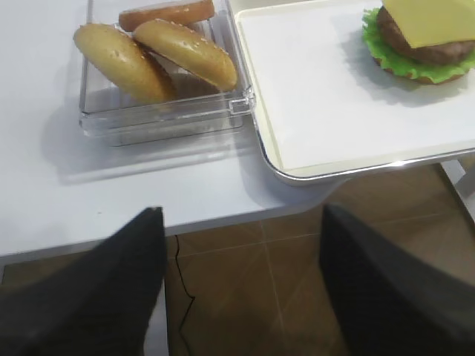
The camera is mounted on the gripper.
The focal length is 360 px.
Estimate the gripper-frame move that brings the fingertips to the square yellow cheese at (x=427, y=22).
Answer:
The TCP reaches the square yellow cheese at (x=427, y=22) after a tool-frame translation of 15.5 centimeters to the right, 6.6 centimeters up and 21.4 centimeters forward.
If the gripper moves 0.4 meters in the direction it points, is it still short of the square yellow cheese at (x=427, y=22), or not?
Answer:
No.
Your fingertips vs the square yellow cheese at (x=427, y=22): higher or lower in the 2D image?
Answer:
The fingertips are lower in the 2D image.
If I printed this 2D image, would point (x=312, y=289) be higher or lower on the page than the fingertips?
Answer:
In the 2D image, point (x=312, y=289) appears lower than the fingertips.
